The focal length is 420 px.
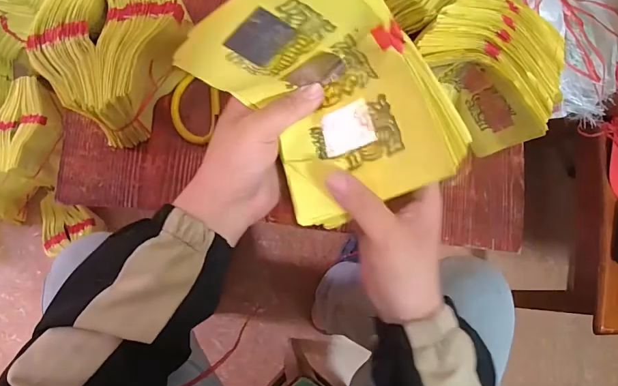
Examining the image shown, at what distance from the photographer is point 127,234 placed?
0.30 meters

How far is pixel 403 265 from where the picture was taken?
0.30 meters

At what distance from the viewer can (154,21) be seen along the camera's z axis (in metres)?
0.34

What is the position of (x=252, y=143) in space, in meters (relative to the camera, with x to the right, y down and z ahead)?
(-0.043, -0.038, 0.316)

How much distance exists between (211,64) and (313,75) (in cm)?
8.3

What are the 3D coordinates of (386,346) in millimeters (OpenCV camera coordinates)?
(65, 125, 326)

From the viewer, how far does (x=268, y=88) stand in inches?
13.03

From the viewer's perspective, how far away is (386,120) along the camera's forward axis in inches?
11.77

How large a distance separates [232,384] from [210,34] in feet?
2.64

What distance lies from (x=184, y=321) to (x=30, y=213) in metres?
0.76

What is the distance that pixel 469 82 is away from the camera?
19.01 inches

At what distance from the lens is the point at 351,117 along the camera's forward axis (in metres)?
0.32

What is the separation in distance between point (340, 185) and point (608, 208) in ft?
2.10

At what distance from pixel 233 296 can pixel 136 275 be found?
611mm

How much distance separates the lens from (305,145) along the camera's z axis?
0.34 meters

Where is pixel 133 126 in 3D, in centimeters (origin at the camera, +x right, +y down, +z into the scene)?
(-17.6, -7.1, 39.6)

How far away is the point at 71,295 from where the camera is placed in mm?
280
